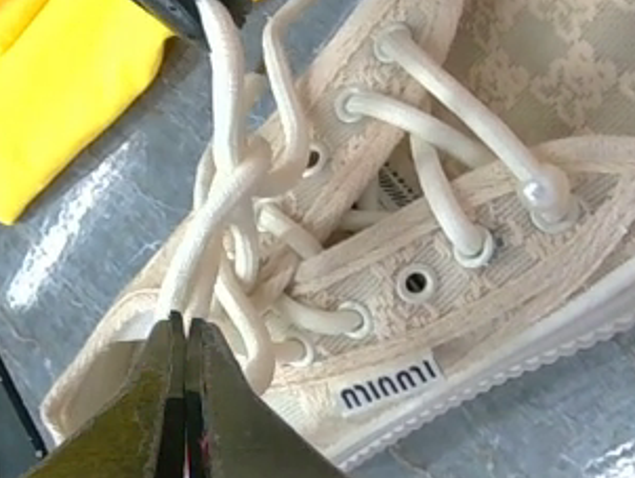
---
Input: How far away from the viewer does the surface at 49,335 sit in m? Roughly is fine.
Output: 0.36 metres from the camera.
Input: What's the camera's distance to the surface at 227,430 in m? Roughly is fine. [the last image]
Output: Somewhere near 0.09 metres.
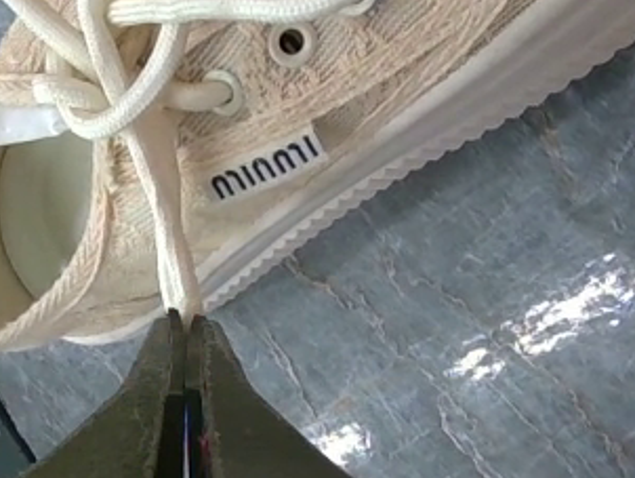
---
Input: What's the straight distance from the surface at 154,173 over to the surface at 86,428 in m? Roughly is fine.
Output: Best guess: 0.06 metres.
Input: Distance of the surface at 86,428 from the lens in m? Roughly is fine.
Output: It's about 0.09 metres away.
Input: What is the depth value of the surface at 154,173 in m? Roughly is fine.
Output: It's roughly 0.15 metres from the lens.
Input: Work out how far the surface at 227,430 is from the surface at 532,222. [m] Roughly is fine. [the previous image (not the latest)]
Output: Approximately 0.10 metres.
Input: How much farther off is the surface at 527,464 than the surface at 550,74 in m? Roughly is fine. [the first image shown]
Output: Roughly 0.05 metres.
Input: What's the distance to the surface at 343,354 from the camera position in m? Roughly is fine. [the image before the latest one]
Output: Depth: 0.19 metres.
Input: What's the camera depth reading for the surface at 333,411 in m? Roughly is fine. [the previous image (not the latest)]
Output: Maybe 0.19 metres.
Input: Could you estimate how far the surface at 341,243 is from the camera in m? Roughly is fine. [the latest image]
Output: Roughly 0.23 metres.
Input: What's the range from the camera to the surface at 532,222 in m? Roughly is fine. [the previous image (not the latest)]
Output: Roughly 0.17 metres from the viewpoint.
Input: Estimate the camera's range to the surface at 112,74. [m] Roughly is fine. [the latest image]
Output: About 0.14 metres.
